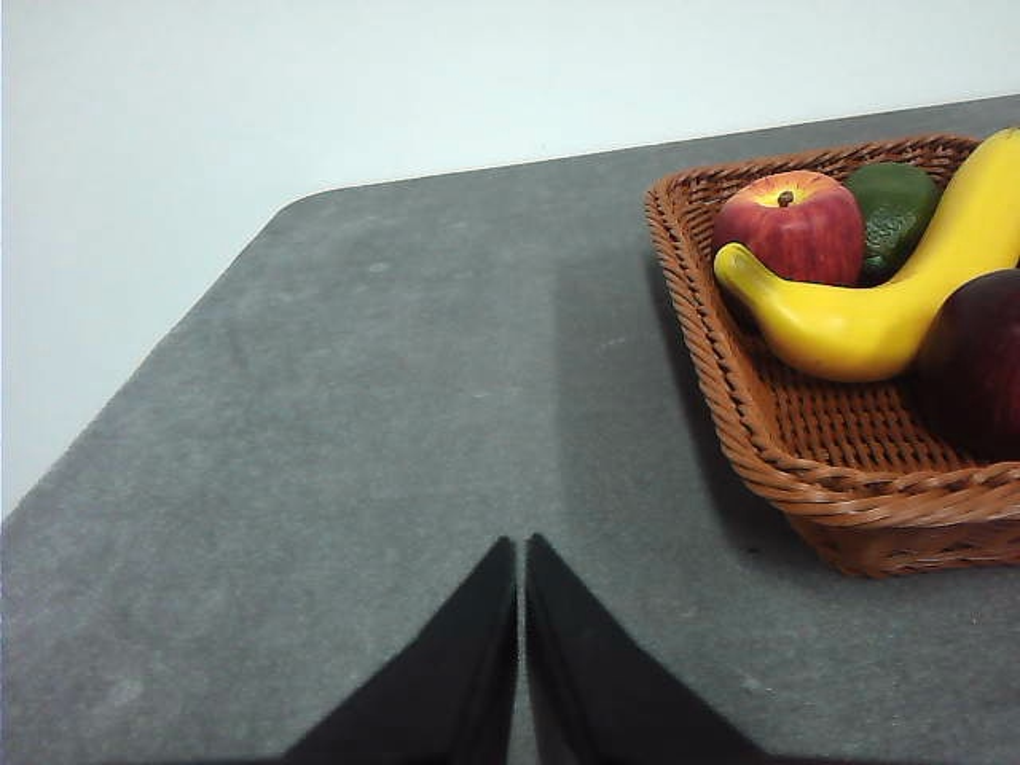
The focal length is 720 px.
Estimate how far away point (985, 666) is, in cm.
21.6
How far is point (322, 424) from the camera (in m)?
0.372
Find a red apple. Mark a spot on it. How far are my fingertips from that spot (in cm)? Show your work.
Where the fingertips would meet: at (527, 557), depth ~ 12.3 cm
Red apple: at (799, 219), depth ~ 32.2 cm
Ahead = object depth - fingertip depth = 32.2 - 12.3 = 19.9 cm
Right of the fingertips ~ 12.2 cm
Down from the fingertips ~ -10.2 cm
Distance = sqrt(ahead**2 + right**2 + down**2) = sqrt(19.9**2 + 12.2**2 + (-10.2)**2) = 25.5 cm
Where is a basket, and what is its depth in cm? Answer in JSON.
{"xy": [877, 493], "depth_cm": 19.9}
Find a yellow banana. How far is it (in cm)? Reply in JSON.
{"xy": [837, 333], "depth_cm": 28.8}
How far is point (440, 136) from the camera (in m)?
0.685
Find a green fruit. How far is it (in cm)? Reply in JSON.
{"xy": [894, 192], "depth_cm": 36.0}
